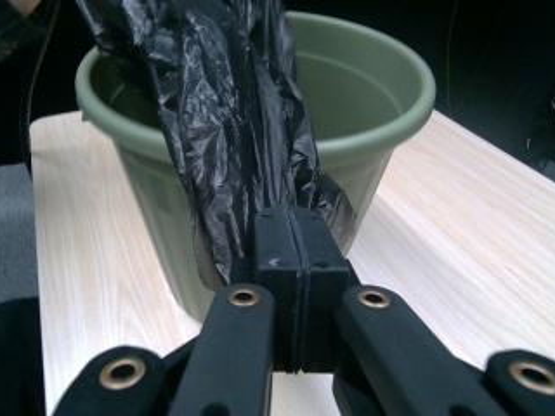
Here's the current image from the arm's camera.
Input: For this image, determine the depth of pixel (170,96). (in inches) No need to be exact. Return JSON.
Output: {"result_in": 6}
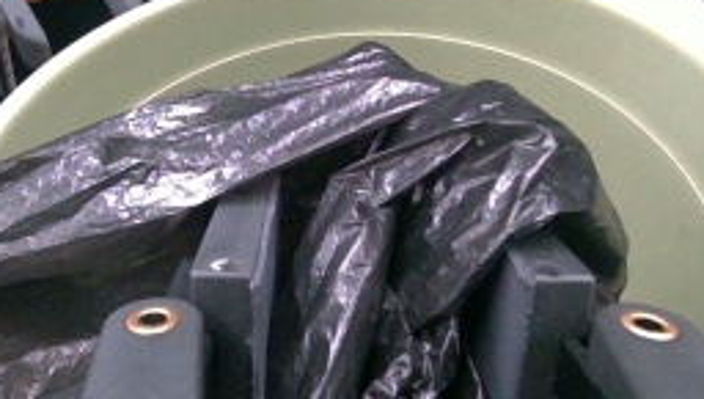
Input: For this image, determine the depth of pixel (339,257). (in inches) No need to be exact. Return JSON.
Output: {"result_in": 3}
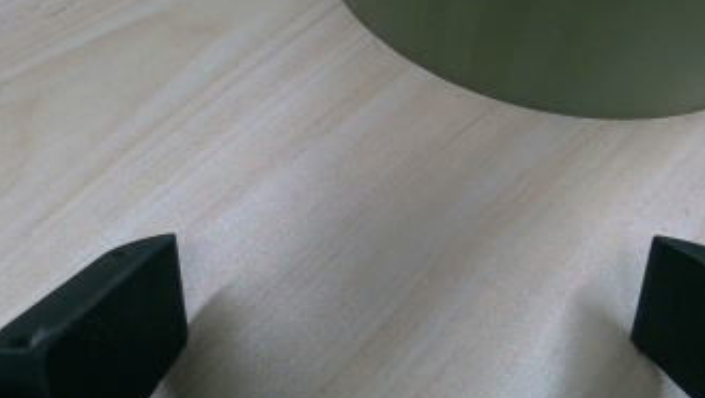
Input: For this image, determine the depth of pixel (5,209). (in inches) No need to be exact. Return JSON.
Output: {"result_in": 4}
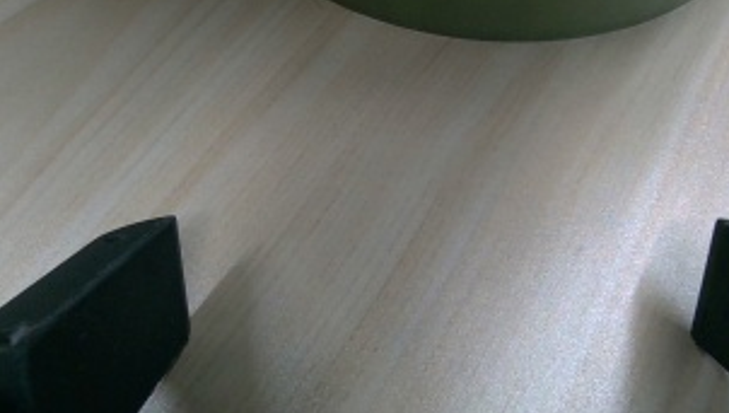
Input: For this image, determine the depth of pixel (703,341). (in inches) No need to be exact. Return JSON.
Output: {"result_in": 4}
